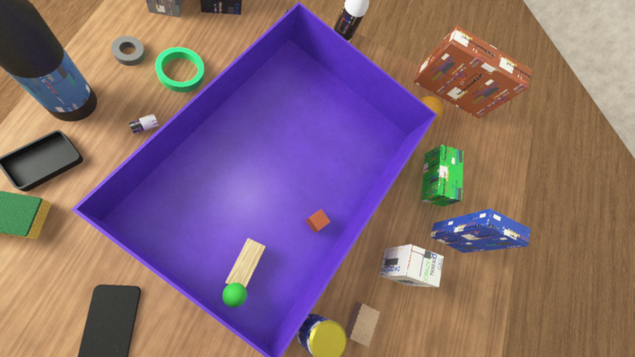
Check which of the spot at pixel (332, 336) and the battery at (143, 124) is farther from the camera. the battery at (143, 124)
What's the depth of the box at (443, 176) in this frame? 77.1 cm
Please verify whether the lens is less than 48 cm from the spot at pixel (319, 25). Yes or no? no
